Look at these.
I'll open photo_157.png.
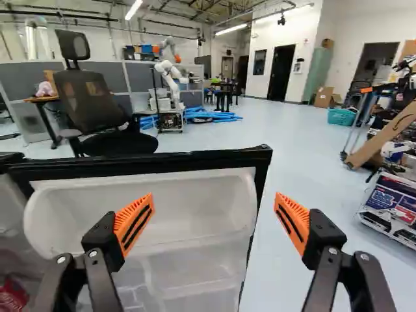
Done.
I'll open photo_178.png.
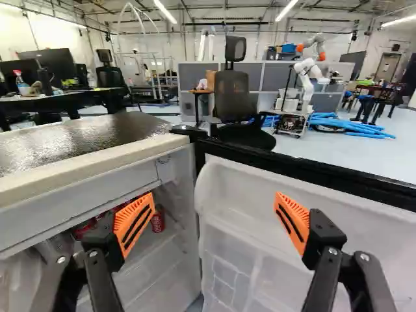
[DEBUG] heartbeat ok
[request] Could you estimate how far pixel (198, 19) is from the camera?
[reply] It's 6.09 metres away.
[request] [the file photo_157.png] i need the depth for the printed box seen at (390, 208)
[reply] 0.95 metres, roughly.
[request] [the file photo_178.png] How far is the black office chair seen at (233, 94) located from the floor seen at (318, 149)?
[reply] Roughly 1.63 metres in a straight line.
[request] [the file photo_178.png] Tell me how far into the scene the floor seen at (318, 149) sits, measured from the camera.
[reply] It's about 2.25 metres away.
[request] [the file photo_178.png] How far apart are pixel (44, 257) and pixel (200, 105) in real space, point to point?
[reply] Roughly 3.30 metres in a straight line.
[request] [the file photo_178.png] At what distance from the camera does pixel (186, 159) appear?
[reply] I'd estimate 0.40 metres.
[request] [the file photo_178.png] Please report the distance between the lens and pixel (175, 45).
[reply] 6.12 metres, roughly.
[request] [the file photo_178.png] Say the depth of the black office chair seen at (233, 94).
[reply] Looks like 1.44 metres.
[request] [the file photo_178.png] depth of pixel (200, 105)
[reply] 3.35 metres or so.
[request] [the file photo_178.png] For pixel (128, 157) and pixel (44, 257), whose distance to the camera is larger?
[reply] Pixel (44, 257), by depth.
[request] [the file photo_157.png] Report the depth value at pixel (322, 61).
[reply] Estimated at 5.24 metres.
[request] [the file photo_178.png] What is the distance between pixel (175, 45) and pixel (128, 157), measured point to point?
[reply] They're about 7.59 metres apart.
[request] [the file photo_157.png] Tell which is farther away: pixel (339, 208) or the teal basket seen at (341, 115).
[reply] The teal basket seen at (341, 115) is farther.
